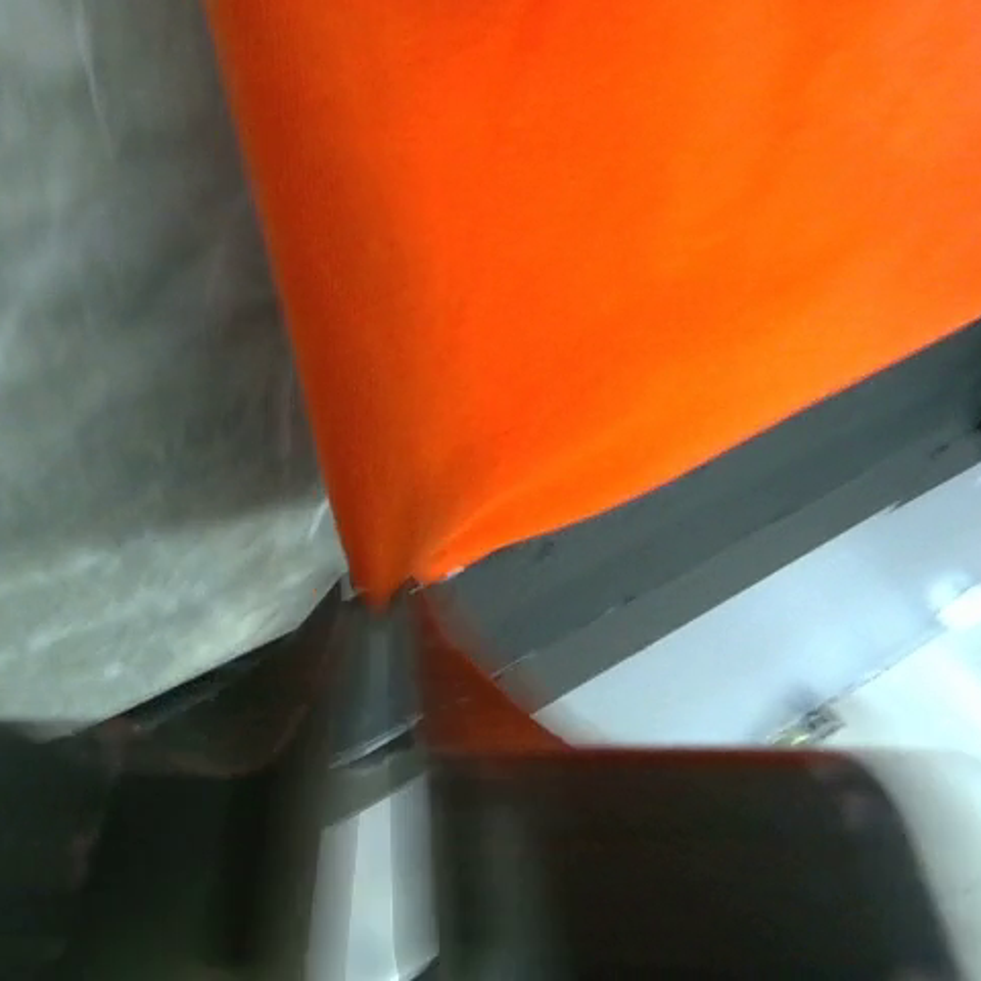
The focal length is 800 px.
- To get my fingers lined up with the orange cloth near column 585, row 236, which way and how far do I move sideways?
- Right 3.5 cm.
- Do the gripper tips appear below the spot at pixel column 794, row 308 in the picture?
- Yes.
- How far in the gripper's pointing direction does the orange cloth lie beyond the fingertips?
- Approx. 4.1 cm.
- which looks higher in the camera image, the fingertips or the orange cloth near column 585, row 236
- The orange cloth near column 585, row 236.
